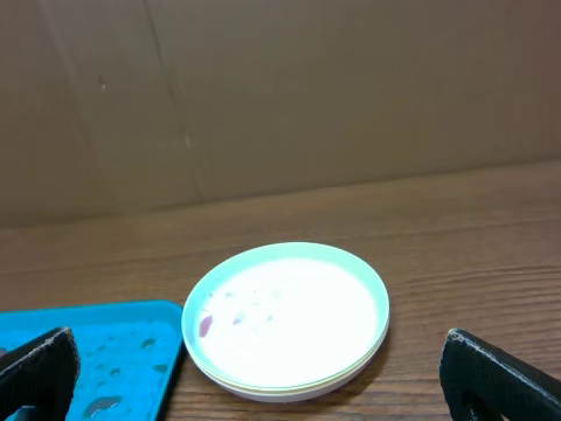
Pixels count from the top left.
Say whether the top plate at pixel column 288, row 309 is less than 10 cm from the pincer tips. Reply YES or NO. NO
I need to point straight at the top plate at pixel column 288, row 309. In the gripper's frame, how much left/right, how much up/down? 2.8 cm right; 16.6 cm down
